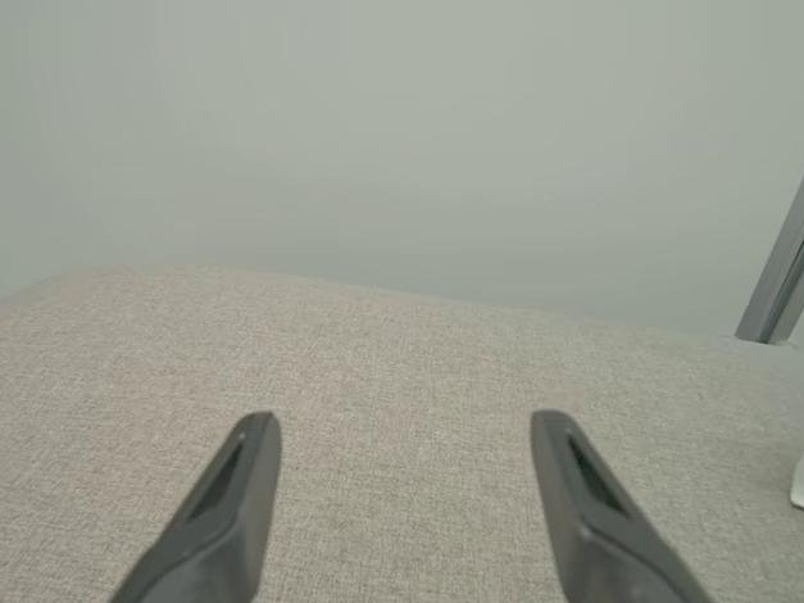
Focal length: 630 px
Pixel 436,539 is 0.0 cm above the table.
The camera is 18.5 cm above the table.
